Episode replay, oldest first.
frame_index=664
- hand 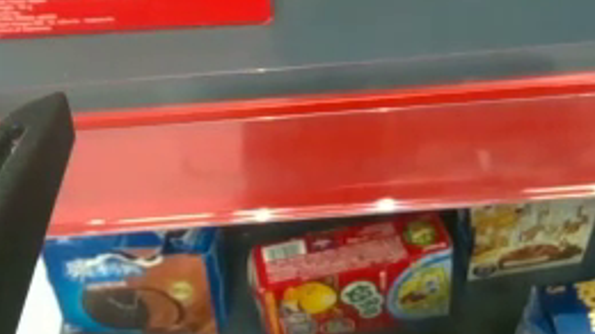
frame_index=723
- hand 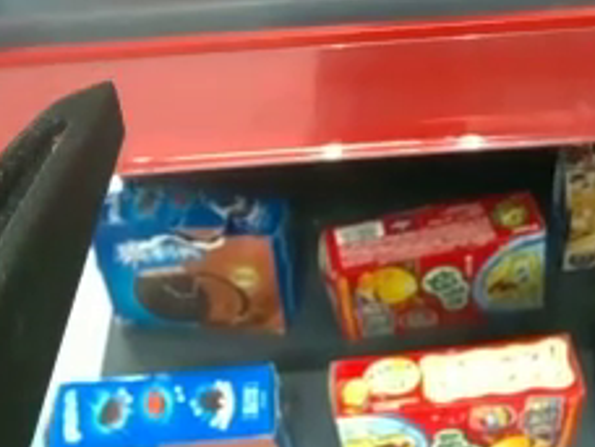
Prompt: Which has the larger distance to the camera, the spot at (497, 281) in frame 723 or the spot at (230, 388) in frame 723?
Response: spot at (497, 281) in frame 723

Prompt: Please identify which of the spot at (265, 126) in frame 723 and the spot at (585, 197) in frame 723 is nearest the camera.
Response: spot at (265, 126) in frame 723

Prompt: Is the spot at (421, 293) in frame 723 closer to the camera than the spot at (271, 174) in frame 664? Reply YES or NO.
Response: NO

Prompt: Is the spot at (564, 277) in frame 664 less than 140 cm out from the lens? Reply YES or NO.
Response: YES

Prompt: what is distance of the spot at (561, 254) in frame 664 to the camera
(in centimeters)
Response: 65.5

